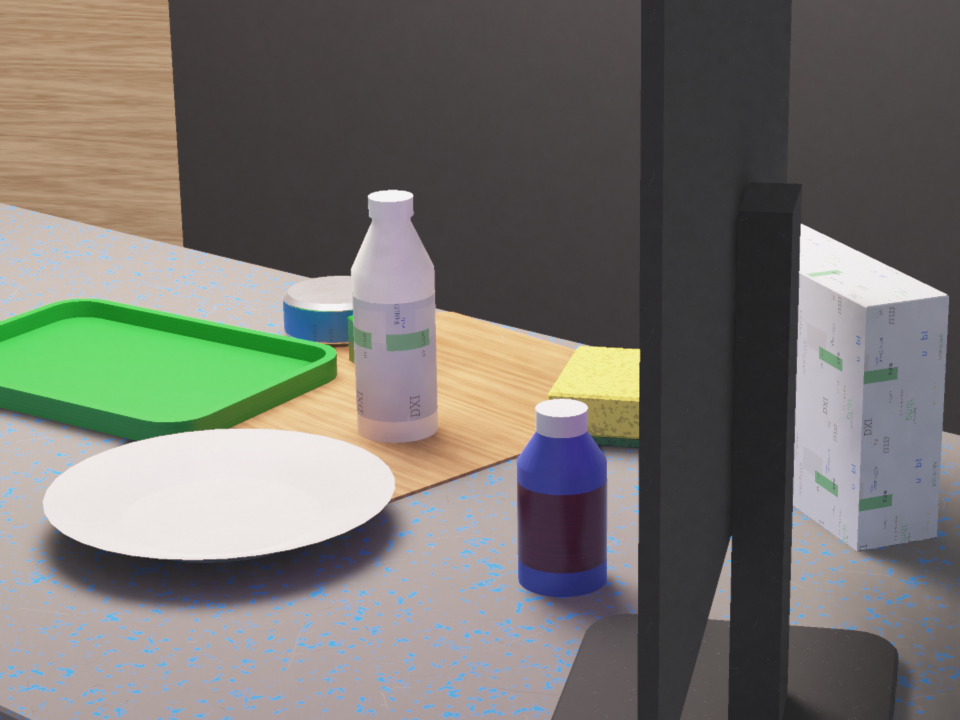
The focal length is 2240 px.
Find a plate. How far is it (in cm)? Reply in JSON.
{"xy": [219, 494], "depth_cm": 144.4}
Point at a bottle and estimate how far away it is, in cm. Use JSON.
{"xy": [562, 504], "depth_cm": 128.2}
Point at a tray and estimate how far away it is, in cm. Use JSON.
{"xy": [149, 369], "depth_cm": 168.9}
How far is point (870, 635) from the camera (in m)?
1.223
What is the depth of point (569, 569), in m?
1.295
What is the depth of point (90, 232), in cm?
208.9
